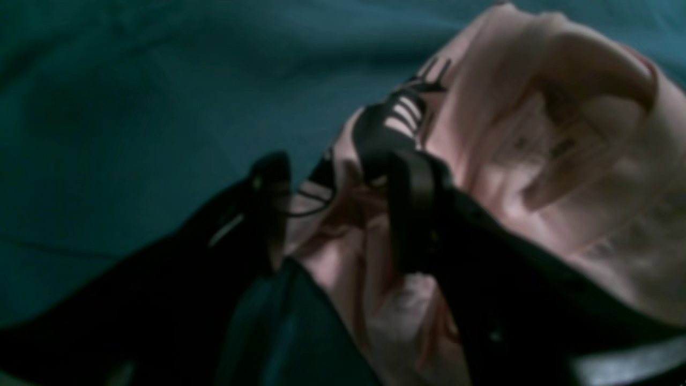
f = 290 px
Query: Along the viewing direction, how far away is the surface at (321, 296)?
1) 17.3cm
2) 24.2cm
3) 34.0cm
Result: 1
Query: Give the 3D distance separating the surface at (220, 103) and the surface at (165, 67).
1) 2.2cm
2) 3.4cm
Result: 2
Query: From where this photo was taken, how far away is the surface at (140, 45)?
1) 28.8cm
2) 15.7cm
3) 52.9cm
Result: 2
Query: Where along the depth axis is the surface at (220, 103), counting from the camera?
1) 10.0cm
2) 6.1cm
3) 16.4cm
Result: 3
